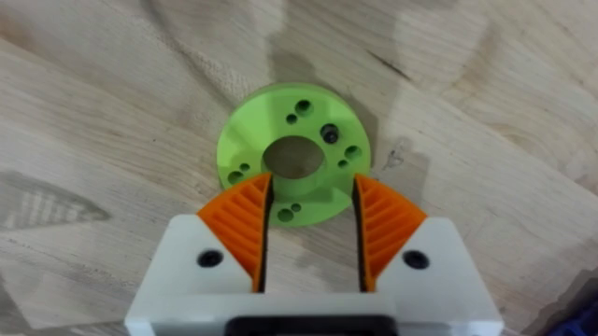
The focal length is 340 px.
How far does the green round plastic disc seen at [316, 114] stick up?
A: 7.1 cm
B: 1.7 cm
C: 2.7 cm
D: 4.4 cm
C: 2.7 cm

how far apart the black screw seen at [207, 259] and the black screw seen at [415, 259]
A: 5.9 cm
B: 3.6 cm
A: 5.9 cm

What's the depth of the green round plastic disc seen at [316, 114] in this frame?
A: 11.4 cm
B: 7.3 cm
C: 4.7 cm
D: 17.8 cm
D: 17.8 cm

